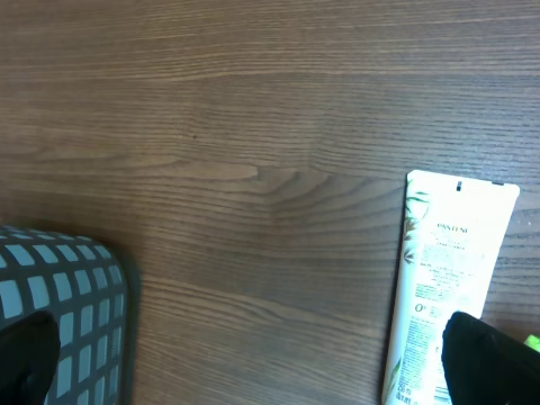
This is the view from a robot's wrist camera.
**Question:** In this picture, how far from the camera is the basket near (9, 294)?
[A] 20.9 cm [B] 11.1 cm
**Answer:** A

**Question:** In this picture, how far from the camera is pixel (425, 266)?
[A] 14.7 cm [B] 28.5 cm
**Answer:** B

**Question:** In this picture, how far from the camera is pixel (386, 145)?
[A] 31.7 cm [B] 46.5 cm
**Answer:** A

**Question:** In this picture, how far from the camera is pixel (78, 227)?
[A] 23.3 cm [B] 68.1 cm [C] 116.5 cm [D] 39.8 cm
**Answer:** D

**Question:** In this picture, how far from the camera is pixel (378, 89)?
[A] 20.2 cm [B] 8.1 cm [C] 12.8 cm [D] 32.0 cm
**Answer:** D

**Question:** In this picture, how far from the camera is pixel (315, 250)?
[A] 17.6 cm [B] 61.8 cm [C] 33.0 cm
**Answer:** C

